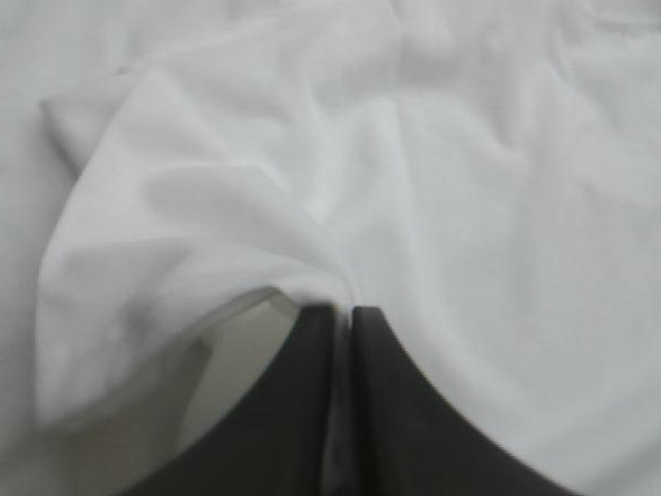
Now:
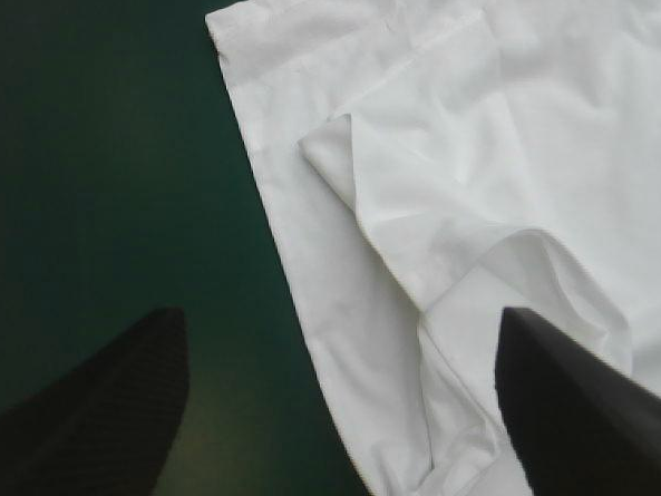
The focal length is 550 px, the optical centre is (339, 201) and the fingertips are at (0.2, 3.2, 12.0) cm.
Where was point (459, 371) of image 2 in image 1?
out of view
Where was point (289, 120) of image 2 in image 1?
[47, 59]
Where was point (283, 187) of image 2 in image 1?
[2, 171]
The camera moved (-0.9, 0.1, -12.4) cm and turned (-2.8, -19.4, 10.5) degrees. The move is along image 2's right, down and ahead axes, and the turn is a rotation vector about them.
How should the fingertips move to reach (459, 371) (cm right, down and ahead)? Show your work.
Same point in image 1: out of view, so can't triangulate
Depth by eye ~ 28.3 cm
Right of the camera = (x - centre x) * depth / focal length = (459 - 339) * 28.3 / 550 = 6.2 cm
Down from the camera = (y - centre y) * depth / focal length = (371 - 201) * 28.3 / 550 = 8.7 cm
From the fingertips = (right, down, depth) - fingertips = (6.2, 8.7, 28.3) - (0.2, 3.2, 12.0) = (6.0, 5.5, 16.3) cm
Would the fingertips close on that exact spot? no
